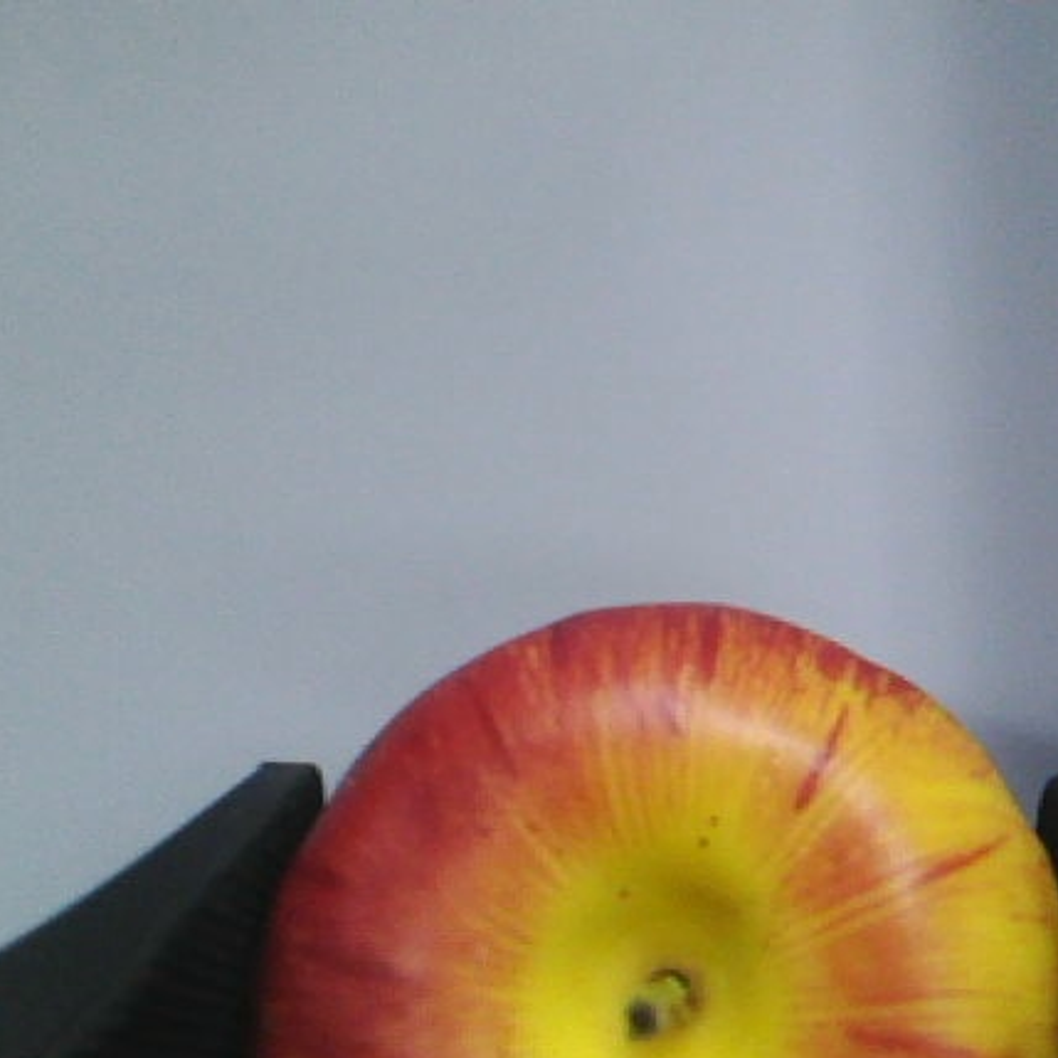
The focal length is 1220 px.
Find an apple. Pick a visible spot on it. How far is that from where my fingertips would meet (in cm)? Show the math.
Where the fingertips would meet: at (695, 852), depth ≈ 12.0 cm
Apple: at (672, 901), depth ≈ 9.8 cm
Ahead = object depth − fingertip depth = 9.8 − 12.0 = -2.2 cm
Right of the fingertips ≈ -0.2 cm
Down from the fingertips ≈ -0.2 cm
Distance = √(ahead² + right² + down²) = √((-2.2)² + (-0.2)² + (-0.2)²) = 2.2 cm
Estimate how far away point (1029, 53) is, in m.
0.151
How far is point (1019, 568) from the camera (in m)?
0.168
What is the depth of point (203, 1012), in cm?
8.9
